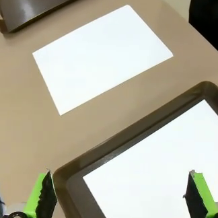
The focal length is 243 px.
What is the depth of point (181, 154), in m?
0.454
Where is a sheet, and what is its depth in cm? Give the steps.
Position in the image: (101, 55)
Edge pixels: (45, 84), (150, 29)
Size in the image = √((150 − 45)² + (84 − 29)²) = 119 px
Physical size ≈ 29.5 cm
Depth = focal length × physical size / size in the image = 243 × 29.5 / 119 = 60.2 cm
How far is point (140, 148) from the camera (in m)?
0.468
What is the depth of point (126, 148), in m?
0.473
